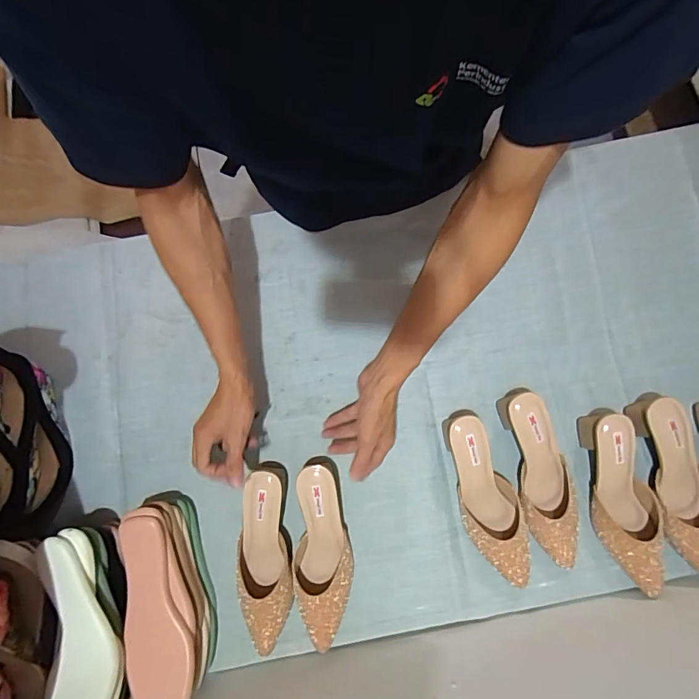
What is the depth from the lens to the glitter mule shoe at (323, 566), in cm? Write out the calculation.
Edge pixels: (328, 457), (320, 652)
Actual size across the line of sight ≈ 27.7 cm
Size in the image = √((328 − 320)² + (652 − 457)²) = 195 px
Focal length ≈ 420 px
Distance from the camera = focal length × actual size / size in the image = 420 × 27.7 / 195 = 59.7 cm
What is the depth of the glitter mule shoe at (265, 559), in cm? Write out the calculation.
Edge pixels: (259, 463), (267, 655)
Actual size across the line of sight ≈ 27.2 cm
Size in the image = √((267 − 259)² + (655 − 463)²) = 192 px
Distance from the camera = focal length × actual size / size in the image = 420 × 27.2 / 192 = 59.5 cm
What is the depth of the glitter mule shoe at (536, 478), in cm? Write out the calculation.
Edge pixels: (520, 388), (565, 568)
Actual size across the line of sight ≈ 26.8 cm
Size in the image = √((565 − 520)² + (568 − 388)²) = 186 px
Distance from the camera = focal length × actual size / size in the image = 420 × 26.8 / 186 = 60.5 cm
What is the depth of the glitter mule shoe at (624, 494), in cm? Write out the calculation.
Edge pixels: (591, 411), (654, 598)
Actual size across the line of sight ≈ 28.0 cm
Size in the image = √((654 − 591)² + (598 − 411)²) = 197 px
Distance from the camera = focal length × actual size / size in the image = 420 × 28.0 / 197 = 59.7 cm
